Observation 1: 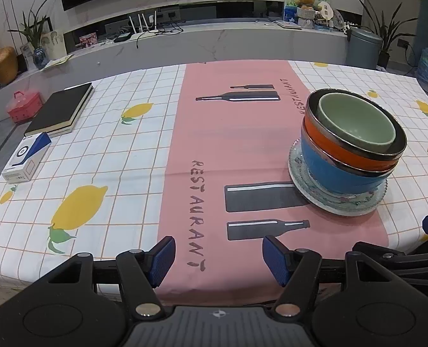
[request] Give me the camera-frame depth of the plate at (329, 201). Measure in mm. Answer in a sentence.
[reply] Its depth is about 264 mm.
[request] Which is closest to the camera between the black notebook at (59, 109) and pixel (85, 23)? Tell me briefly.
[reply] The black notebook at (59, 109).
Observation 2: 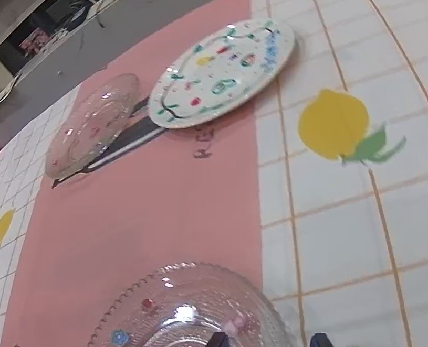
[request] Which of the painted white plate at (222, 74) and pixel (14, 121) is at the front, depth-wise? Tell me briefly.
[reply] The painted white plate at (222, 74).
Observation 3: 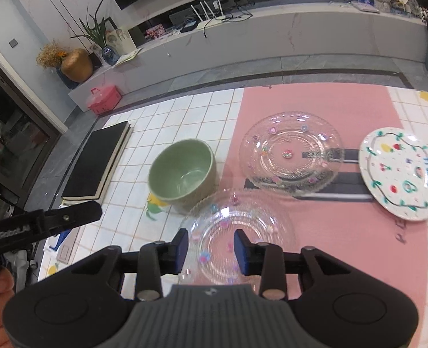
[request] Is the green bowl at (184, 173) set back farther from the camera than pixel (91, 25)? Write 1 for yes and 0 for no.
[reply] 0
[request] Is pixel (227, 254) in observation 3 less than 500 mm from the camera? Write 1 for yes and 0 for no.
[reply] 1
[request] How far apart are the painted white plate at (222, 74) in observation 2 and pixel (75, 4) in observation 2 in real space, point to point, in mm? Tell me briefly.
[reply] Around 1603 mm, point to point.
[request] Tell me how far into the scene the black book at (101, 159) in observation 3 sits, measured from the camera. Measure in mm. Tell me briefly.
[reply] Maybe 424 mm.
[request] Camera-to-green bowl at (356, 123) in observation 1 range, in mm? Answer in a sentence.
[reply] I'd estimate 254 mm.
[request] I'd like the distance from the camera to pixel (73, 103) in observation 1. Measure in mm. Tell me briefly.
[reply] 502 mm from the camera.
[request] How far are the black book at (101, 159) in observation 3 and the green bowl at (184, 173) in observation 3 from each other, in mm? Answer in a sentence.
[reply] The distance is about 229 mm.
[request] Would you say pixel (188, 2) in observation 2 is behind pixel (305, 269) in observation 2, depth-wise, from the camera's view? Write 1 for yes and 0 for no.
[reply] 1
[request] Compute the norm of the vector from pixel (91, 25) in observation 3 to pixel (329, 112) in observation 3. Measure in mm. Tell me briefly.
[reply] roughly 1941 mm
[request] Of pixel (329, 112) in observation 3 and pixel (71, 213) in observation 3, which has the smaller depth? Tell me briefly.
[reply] Pixel (71, 213) in observation 3, it seems.
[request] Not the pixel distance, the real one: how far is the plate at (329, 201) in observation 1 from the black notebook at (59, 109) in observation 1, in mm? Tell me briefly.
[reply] Just about 597 mm.
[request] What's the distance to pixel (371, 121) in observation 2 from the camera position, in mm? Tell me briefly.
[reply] 231 mm, roughly.
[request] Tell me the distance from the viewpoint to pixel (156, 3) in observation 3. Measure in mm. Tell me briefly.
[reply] Maybe 1172 mm.
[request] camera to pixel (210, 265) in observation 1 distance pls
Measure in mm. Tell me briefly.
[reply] Somewhere near 245 mm.
